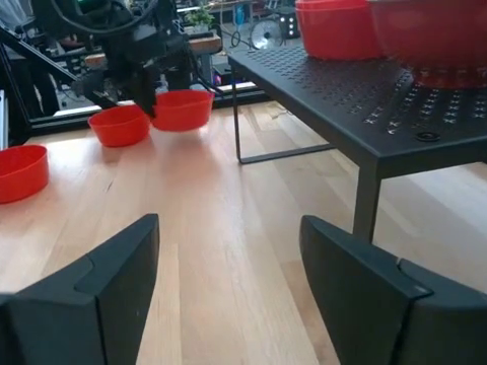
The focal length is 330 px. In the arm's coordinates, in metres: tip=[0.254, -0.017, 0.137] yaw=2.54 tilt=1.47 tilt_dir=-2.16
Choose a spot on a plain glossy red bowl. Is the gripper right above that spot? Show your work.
Plain glossy red bowl: pixel (337, 29)
Spot straight below the gripper: below the picture
Error right in the picture ≈ 0.124 m
Error up in the picture ≈ 0.240 m
Picture right, in the arm's axes = (cos(yaw), sin(yaw)) = (cos(2.54), sin(2.54)) = (-0.824, 0.566)
Picture up, in the arm's axes = (-sin(yaw), cos(yaw)) = (-0.566, -0.824)
Move = error right * picture right + error up * picture up = 0.124 * (-0.824, 0.566) + 0.240 * (-0.566, -0.824) = (-0.238, -0.128) m
New position = tip + move = (0.254, -0.017) + (-0.238, -0.128) = (0.016, -0.145) m
Length of the move = sqrt((-0.238)^2 + (-0.128)^2) = 0.270 m
Lined up (within 0.02 m)? 0.270 >= 0.02, so no
